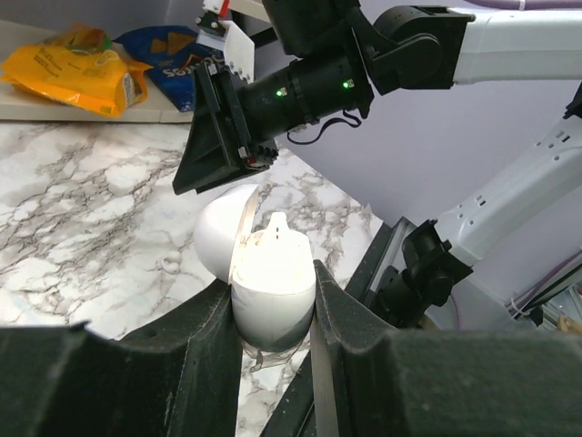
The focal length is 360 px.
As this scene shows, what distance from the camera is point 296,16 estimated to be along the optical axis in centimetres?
28.4

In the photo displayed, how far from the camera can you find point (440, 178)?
73.8 centimetres

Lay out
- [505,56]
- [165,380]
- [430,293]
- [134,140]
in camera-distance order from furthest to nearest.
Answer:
[134,140] > [430,293] > [505,56] > [165,380]

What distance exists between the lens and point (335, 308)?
93 millimetres

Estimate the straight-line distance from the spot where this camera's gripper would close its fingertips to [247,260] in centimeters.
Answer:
4.1

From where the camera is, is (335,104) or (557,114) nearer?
(335,104)

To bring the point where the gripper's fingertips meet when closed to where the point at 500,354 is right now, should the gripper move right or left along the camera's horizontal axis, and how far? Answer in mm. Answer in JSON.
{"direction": "right", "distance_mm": 26}

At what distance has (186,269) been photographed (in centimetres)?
42.0

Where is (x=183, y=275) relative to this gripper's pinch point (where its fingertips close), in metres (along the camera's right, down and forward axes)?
(-0.121, 0.042, 0.262)

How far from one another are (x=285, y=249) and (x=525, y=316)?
80.8 centimetres

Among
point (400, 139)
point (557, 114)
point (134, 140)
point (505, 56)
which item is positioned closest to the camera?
point (505, 56)

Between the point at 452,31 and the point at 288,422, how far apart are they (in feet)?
1.242

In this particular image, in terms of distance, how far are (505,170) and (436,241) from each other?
116 millimetres

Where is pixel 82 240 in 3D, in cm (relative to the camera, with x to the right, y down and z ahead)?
(-22.6, 1.9, 37.8)

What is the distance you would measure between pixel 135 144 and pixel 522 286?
785 mm

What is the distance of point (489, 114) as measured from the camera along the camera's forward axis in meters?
0.656

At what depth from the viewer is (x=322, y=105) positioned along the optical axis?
1.058 ft

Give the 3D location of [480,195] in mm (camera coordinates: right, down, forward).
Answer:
(228, -34, 432)

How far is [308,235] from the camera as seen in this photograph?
0.594m

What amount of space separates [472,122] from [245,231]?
681 mm

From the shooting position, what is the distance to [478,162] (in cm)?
69.5

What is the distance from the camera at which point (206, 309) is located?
92 millimetres

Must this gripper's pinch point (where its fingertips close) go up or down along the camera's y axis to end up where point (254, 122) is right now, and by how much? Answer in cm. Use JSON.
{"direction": "up", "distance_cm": 11.3}

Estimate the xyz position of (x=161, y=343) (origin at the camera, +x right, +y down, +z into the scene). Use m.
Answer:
(-0.025, 0.023, 0.066)

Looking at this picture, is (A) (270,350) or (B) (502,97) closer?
(A) (270,350)

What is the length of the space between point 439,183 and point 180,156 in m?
0.517
